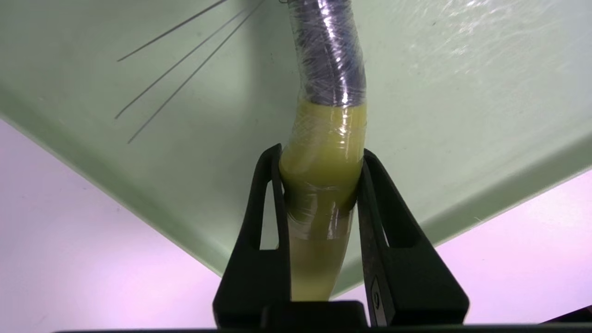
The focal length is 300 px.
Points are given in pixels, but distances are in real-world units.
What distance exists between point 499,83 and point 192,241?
0.169m

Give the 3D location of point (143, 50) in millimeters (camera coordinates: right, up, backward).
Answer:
(-62, 47, -122)

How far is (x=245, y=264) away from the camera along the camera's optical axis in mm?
74

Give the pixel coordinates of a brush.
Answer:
(323, 162)

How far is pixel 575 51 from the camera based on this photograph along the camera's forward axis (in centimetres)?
12.2

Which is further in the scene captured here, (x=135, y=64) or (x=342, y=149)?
(x=135, y=64)

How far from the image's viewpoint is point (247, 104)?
133mm

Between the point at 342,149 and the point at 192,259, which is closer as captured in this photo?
the point at 342,149

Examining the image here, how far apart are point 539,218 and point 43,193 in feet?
0.896

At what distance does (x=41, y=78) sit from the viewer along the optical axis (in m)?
0.128

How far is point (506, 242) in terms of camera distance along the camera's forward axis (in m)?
0.175

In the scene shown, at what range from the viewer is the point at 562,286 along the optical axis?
19.5cm

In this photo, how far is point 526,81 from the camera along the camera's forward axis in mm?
128

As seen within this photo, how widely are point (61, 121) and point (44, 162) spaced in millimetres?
29

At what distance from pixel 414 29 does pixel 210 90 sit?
88mm

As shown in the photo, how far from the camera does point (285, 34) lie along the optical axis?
12.0 centimetres

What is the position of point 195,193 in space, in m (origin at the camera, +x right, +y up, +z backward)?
(-0.051, -0.015, -0.157)

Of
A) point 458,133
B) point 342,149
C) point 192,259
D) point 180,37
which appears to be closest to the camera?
point 342,149
